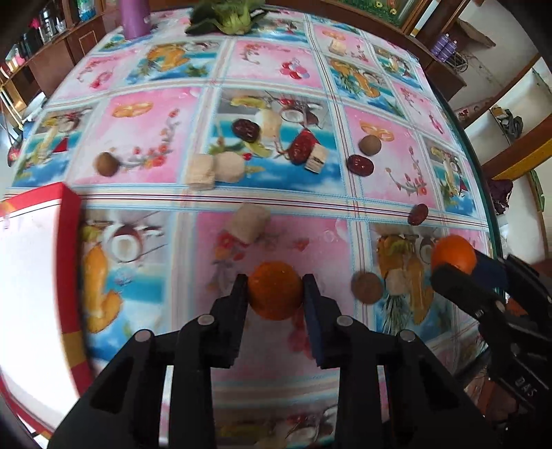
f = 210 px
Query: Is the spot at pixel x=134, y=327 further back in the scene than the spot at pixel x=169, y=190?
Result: No.
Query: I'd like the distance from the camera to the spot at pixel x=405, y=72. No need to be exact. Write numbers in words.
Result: Three hundred twenty-four millimetres.
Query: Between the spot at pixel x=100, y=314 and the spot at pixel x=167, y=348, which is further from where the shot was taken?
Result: The spot at pixel x=100, y=314.
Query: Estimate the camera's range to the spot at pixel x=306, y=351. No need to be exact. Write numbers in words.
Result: One hundred thirty-seven millimetres.
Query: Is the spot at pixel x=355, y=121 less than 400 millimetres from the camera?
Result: Yes.
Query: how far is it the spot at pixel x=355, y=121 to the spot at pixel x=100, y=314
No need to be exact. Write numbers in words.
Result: Three hundred twenty millimetres.
